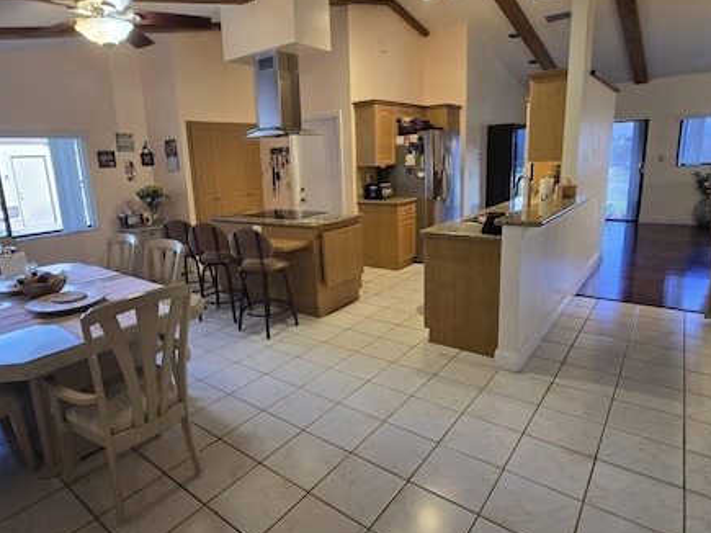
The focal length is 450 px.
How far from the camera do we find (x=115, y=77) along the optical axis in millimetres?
5498

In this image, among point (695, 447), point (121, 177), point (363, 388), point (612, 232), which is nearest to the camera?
point (695, 447)

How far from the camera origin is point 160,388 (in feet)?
6.47

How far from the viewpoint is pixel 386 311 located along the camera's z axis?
14.3 ft

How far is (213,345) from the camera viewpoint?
3629 millimetres

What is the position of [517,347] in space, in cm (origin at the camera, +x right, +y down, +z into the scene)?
(108, 54, 314)

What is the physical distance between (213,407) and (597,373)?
2.50 metres

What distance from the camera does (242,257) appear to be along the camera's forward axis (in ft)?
12.5

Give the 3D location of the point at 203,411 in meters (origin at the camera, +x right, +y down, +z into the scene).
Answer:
(-0.93, 0.87, 2.68)

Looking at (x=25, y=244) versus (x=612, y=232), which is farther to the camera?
(x=612, y=232)

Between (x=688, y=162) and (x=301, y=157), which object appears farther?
(x=688, y=162)

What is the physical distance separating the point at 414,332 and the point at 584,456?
170 centimetres

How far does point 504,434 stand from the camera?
2466mm

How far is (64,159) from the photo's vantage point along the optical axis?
17.4 feet

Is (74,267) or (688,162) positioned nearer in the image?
(74,267)

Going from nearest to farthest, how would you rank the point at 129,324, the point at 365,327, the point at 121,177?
the point at 129,324 → the point at 365,327 → the point at 121,177

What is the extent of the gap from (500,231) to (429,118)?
4.04 m

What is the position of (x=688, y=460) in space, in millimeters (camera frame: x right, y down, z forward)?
(1565, 912, 2265)

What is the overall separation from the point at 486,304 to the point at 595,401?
89 centimetres

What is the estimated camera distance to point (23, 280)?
8.24ft

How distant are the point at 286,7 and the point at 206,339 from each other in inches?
121

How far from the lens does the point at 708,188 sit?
808cm

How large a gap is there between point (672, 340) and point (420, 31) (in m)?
5.21
